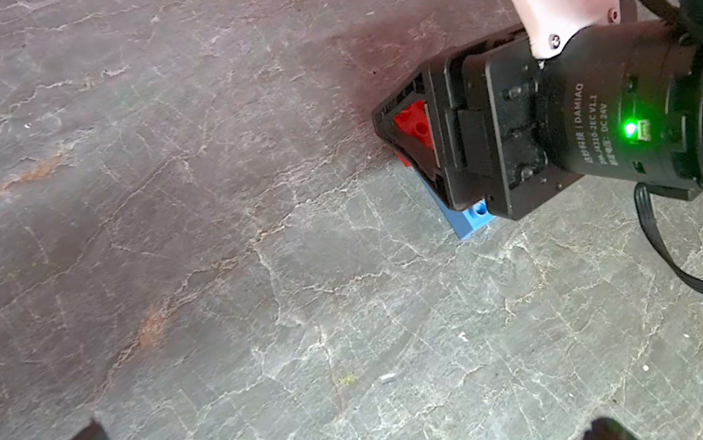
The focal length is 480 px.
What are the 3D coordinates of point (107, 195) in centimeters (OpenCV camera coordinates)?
(-13.0, -1.3, 25.4)

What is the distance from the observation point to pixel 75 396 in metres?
0.225

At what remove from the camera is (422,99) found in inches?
9.26

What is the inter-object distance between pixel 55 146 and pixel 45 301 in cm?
7.8

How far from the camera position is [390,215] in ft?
0.934

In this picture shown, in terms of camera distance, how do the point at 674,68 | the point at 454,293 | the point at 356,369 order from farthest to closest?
the point at 454,293, the point at 356,369, the point at 674,68

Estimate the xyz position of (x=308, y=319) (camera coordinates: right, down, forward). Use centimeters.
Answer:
(-2.2, 4.8, 25.7)

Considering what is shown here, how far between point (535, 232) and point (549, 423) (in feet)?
0.329

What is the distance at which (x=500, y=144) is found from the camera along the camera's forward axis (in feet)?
0.622

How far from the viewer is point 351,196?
28.3 cm

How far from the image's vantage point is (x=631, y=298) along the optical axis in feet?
0.989

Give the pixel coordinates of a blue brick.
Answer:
(470, 221)

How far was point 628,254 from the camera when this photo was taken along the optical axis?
0.311 meters

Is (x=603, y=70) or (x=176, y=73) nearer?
(x=603, y=70)

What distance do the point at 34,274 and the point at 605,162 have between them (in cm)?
25.9

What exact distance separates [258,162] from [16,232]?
4.91 inches

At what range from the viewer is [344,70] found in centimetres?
31.0

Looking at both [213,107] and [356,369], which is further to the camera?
[213,107]
